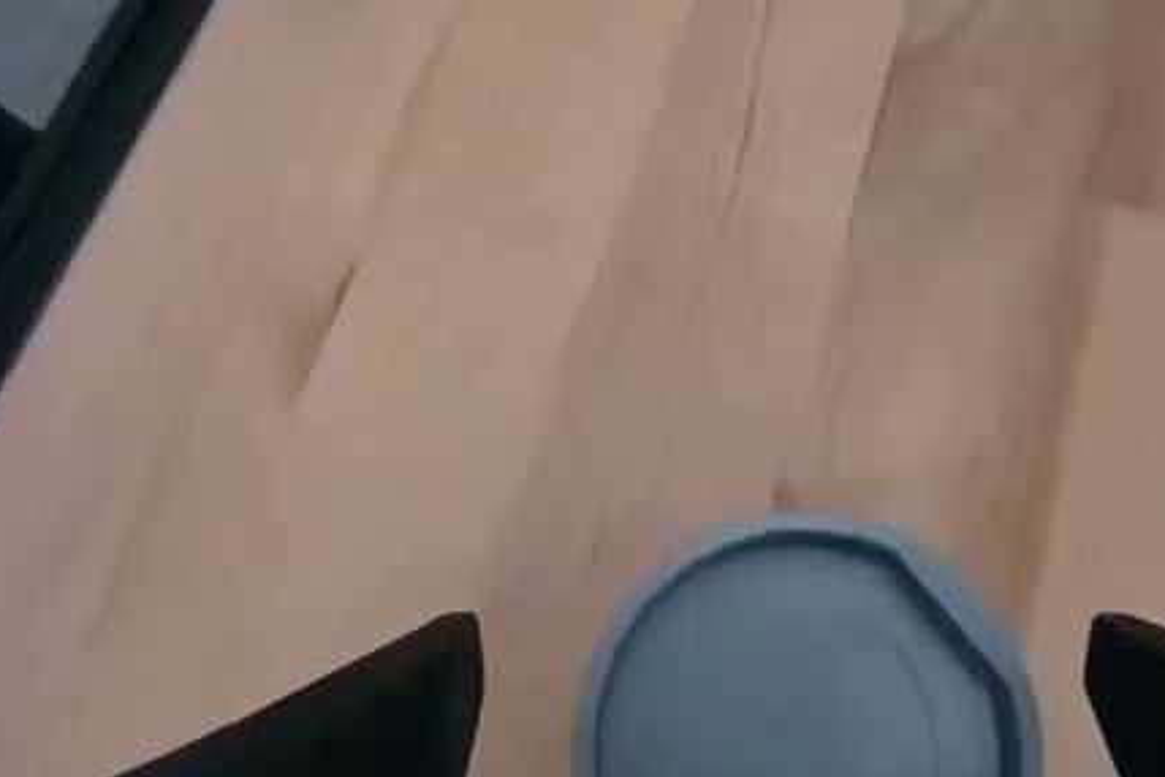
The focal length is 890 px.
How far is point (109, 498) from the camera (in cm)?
15.8
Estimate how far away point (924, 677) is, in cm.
12.0
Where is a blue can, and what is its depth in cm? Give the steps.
Pixel: (802, 734)
Endpoints: (577, 747), (1038, 747)
Apparent span = 1038 - 577 = 461 px
Actual span ≈ 6.2 cm
Depth = focal length * actual span / apparent span = 890 * 6.2 / 461 = 12.0 cm
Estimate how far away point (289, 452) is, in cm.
16.0
